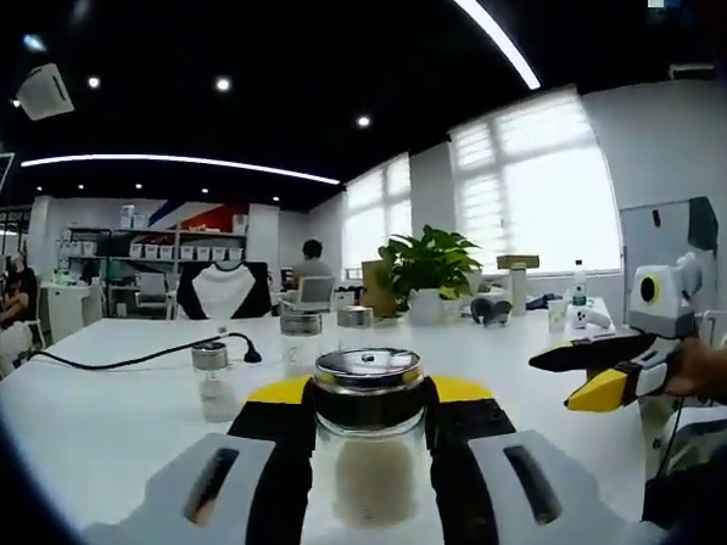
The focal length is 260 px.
Judging by eye, the small shaker at (212,378) is 0.225 meters from the camera.
Seen from the camera, the potted plant at (429,268) lies at a depth of 0.867 meters.
The camera depth at the spot at (435,202) is 2.798 meters.
When the spot at (401,325) and the spot at (526,410) are compared by camera distance, the farther is the spot at (401,325).
The segment joining the small shaker at (212,378) and the spot at (365,369) has a length of 0.227 meters.
The distance between the camera and the spot at (393,292) comes out to 0.894 meters.
Comparing the spot at (524,310) with the spot at (365,369), the nearer to the camera is the spot at (365,369).
